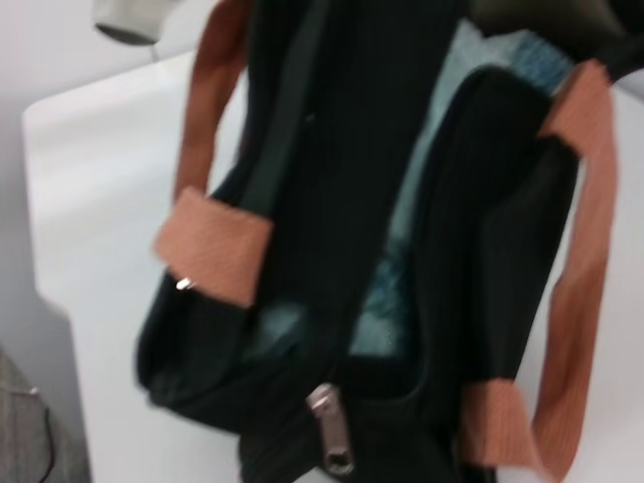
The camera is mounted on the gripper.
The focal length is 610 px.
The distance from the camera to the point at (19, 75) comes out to 80.1 cm.
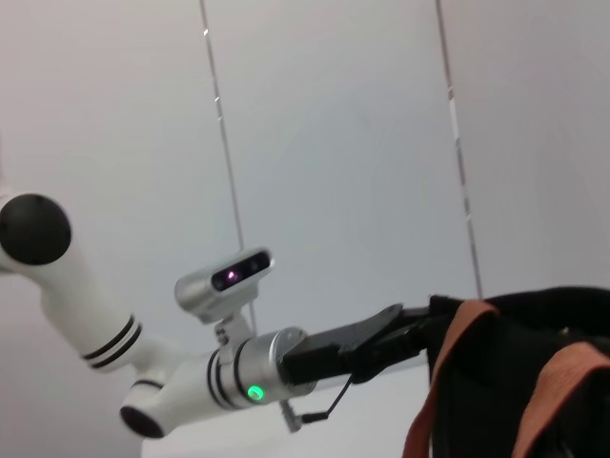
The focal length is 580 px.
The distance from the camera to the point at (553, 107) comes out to 88.6 cm.
